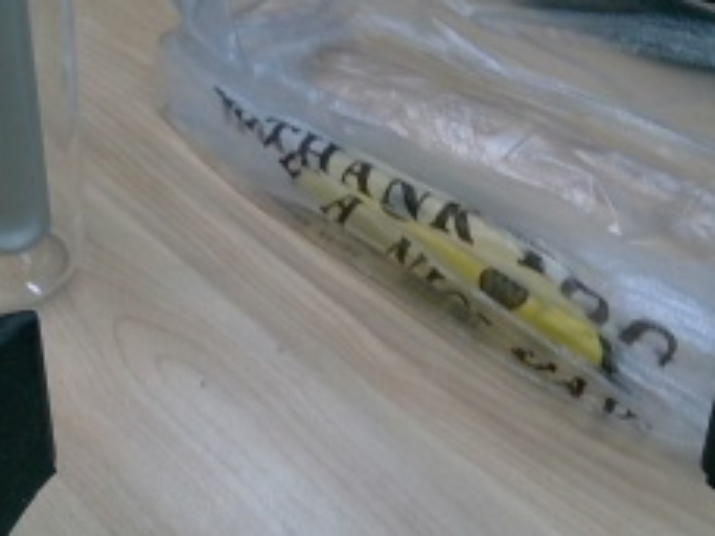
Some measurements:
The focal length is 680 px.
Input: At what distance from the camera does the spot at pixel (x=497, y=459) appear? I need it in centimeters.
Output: 21.1 centimeters.
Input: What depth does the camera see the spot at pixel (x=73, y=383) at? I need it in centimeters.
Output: 19.6 centimeters.
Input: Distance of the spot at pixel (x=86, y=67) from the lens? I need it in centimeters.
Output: 34.7 centimeters.
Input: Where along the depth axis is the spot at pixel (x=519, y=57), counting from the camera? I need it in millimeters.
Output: 385 millimeters.
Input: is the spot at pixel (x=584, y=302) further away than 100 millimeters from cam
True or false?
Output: True.
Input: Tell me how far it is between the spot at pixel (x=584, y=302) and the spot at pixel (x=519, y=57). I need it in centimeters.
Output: 21.7 centimeters.
